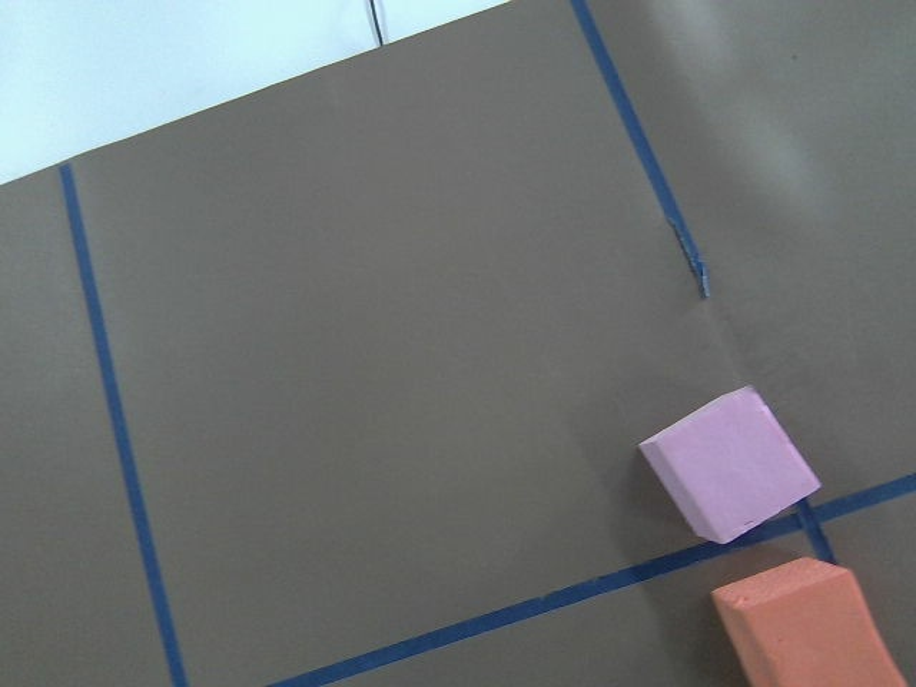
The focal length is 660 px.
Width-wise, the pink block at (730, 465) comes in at 71 mm.
